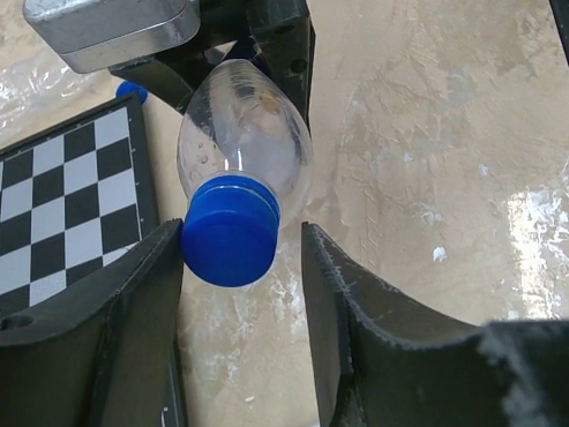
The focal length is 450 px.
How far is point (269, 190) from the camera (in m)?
0.146
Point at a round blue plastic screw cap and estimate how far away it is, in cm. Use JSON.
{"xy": [124, 91], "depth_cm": 45.4}
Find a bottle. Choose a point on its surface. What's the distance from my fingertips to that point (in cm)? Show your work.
Where the fingertips would meet: at (241, 236), depth ≈ 14.8 cm
Bottle: at (244, 149), depth ≈ 16.1 cm
Forward = object depth - fingertip depth = 16.1 - 14.8 = 1.3 cm
Right of the fingertips ≈ 0.0 cm
Down from the fingertips ≈ -2.9 cm
Distance = √(forward² + right² + down²) = √(1.3² + 0.0² + (-2.9)²) = 3.2 cm
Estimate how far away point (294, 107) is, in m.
0.199
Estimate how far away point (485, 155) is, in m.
0.327
